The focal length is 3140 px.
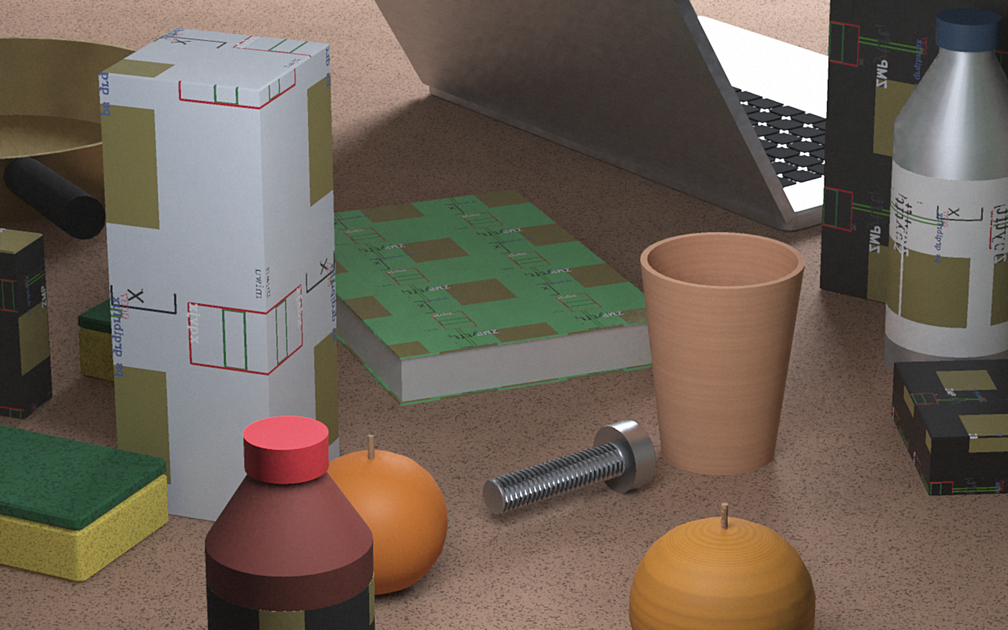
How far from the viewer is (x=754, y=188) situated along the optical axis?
169.5cm

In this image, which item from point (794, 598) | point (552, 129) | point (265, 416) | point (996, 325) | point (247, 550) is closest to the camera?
point (247, 550)

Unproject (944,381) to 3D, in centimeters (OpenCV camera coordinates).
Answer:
(20.1, 3.0, 143.2)

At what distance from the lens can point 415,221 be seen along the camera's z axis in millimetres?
1650

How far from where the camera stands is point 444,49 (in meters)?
1.88

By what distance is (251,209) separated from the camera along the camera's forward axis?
129.8cm

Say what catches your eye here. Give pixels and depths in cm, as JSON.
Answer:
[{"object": "bottle", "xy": [951, 202], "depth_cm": 146.8}, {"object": "box", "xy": [219, 250], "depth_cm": 131.0}]

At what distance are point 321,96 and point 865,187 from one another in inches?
14.25

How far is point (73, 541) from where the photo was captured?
1.29 meters

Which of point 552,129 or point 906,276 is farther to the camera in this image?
point 552,129

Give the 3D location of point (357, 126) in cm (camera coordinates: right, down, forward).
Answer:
(-8.8, -11.3, 188.5)

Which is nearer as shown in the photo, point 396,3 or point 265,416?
point 265,416

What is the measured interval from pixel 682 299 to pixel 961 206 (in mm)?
174

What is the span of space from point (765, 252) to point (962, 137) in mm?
116

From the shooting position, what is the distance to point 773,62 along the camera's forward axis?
6.451ft

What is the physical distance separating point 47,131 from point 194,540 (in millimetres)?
579

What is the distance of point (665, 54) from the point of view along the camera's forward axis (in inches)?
65.17

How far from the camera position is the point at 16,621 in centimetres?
127.0
